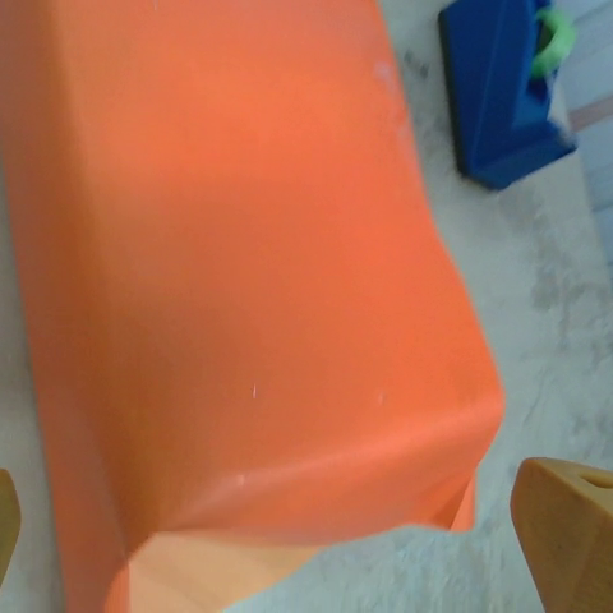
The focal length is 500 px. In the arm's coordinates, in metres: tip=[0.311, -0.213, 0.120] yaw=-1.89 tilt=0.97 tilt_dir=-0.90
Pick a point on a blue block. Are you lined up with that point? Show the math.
Blue block: pixel (506, 139)
Spot straight below the gripper: (178, 479)
Gap right in the picture ≈ 0.270 m
Gap up in the picture ≈ 0.225 m
Picture right, in the arm's axes = (cos(yaw), sin(yaw)) = (cos(-1.89), sin(-1.89)) = (-0.314, -0.949)
Picture up, in the arm's axes = (-sin(yaw), cos(yaw)) = (0.949, -0.314)
Move = gap right · picture right + gap up · picture up = 0.270 · (-0.314, -0.949) + 0.225 · (0.949, -0.314) = (0.129, -0.327) m
New position = tip + move = (0.311, -0.213) + (0.129, -0.327) = (0.440, -0.540) m
Length of the move = √(0.129² + (-0.327)²) = 0.352 m
Lined up (within 0.02 m)? 0.352 ≥ 0.02, so no
